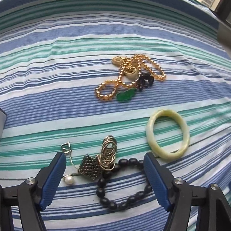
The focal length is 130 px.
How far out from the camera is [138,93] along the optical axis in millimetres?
211

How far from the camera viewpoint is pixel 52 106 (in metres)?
0.176

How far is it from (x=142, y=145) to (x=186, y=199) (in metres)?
0.121

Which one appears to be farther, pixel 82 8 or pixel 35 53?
pixel 82 8

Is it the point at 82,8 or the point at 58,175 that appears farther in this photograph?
the point at 82,8

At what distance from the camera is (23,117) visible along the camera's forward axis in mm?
161

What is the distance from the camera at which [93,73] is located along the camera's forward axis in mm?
212

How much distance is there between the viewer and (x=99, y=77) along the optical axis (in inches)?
8.28

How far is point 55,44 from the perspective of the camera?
22.9 cm

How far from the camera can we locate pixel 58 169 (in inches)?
3.54

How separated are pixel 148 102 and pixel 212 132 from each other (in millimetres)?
151

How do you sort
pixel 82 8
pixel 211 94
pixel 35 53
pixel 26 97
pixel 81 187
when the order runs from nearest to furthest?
pixel 81 187, pixel 26 97, pixel 35 53, pixel 211 94, pixel 82 8

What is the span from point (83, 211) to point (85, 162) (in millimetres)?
66

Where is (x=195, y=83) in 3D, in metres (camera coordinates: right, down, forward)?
(0.181, -0.072, 0.252)

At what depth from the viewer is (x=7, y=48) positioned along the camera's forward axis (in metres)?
0.212

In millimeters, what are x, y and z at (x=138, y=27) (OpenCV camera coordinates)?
(69, -245, 306)

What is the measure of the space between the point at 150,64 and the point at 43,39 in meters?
0.244
